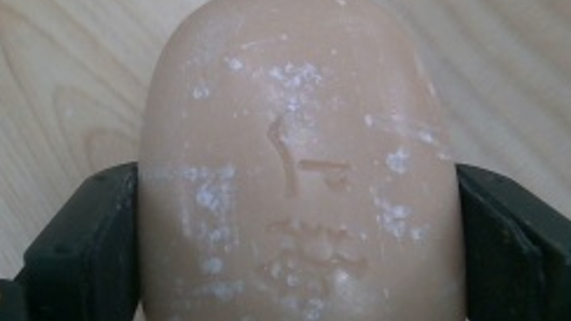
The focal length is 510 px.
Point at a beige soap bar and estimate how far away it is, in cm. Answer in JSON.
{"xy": [300, 226], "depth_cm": 6.9}
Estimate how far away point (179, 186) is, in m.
0.074
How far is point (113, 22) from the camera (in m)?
0.136
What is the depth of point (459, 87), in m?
0.128
